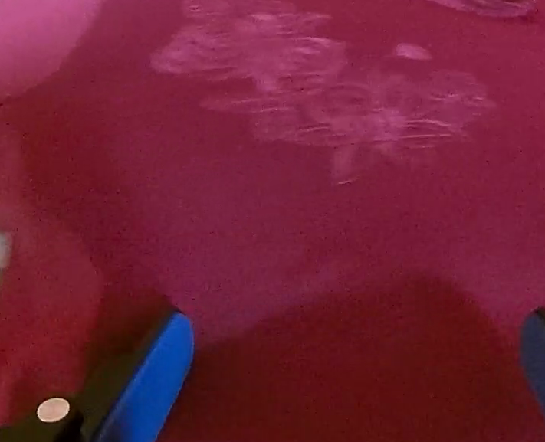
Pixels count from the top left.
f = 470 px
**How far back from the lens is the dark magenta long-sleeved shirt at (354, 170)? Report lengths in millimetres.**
160

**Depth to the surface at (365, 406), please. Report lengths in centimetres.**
11.8

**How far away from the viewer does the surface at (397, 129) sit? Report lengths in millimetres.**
169

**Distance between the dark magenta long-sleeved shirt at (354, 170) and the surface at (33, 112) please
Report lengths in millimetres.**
135

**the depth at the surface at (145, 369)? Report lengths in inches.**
3.6

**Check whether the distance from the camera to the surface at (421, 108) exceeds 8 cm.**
yes

